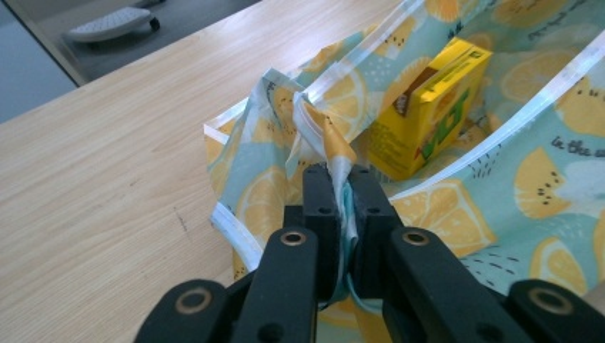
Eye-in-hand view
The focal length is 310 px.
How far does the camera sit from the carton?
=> ~179 millimeters
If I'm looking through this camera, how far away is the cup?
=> not visible
